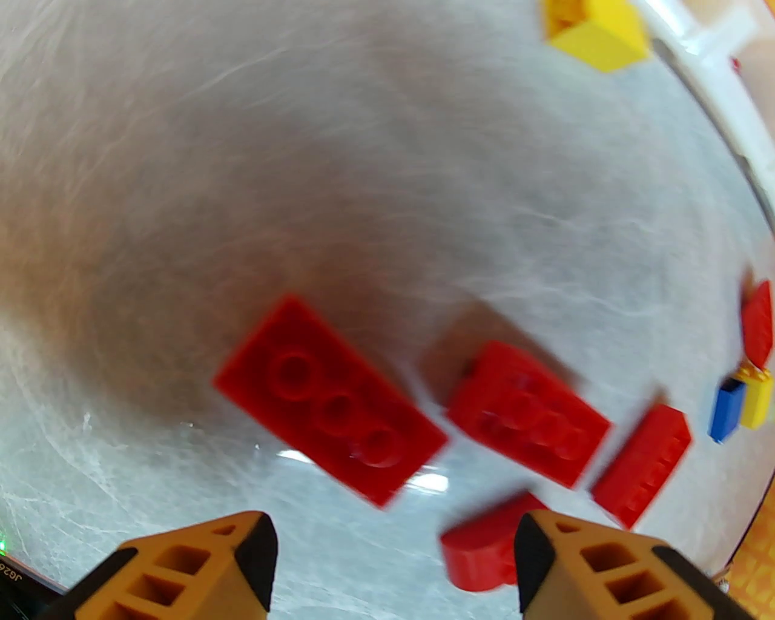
[request] When shrinking the frame from the right edge only, which survives the crop longest, the red lego near (297, 378) or the yellow lego near (603, 33)?
[reply] the red lego
[request] If I want a cropped picture showing the yellow lego near (603, 33) without the red lego near (297, 378), should I cut from the right or left side?
[reply] left
